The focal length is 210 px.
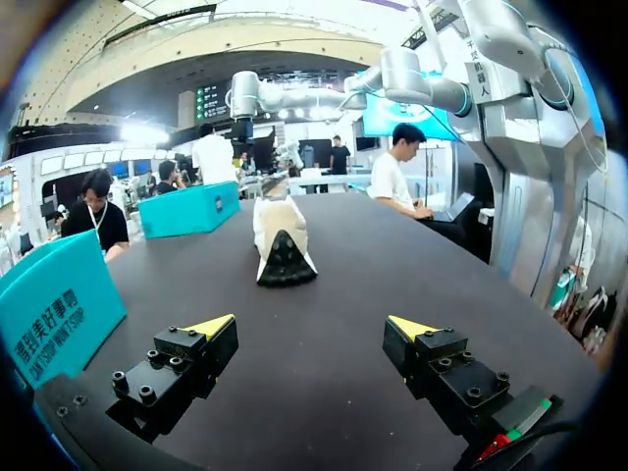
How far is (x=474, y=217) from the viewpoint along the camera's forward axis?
158.4cm

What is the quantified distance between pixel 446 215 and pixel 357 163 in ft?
16.418

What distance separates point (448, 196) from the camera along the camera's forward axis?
1691mm

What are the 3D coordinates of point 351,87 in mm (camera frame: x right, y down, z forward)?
(175, -668, 720)

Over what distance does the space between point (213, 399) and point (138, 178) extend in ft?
20.661

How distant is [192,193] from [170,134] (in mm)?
6464

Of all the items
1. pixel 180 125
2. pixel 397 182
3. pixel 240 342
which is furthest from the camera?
pixel 180 125

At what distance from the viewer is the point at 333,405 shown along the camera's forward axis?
12.7cm

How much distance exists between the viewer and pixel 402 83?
1.350ft

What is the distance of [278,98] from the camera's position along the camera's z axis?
2.166 feet

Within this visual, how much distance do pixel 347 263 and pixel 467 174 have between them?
1844 mm

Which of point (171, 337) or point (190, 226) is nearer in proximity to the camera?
point (171, 337)

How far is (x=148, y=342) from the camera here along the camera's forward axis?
0.567ft

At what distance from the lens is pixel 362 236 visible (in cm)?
48.7

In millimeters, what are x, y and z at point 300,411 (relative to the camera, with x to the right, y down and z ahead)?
(-9, 135, 122)

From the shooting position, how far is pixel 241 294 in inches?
11.21

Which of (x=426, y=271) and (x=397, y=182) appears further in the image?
(x=397, y=182)
